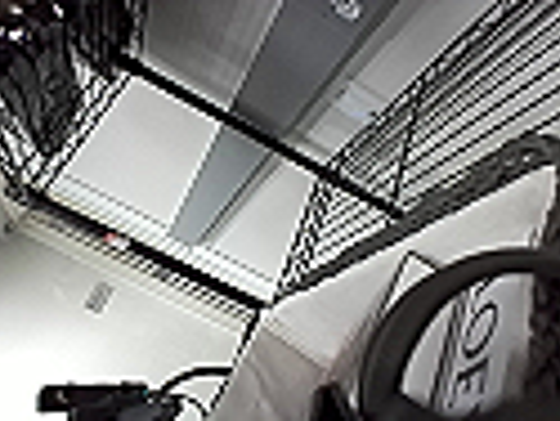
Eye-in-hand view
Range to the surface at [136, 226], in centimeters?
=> 171.2 cm
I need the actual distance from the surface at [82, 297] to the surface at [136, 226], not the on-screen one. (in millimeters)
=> 1358 mm
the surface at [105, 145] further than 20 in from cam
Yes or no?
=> yes
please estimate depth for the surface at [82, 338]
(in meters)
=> 2.650 m
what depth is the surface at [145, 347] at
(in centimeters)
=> 278.1 cm
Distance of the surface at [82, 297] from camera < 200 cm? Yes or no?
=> no
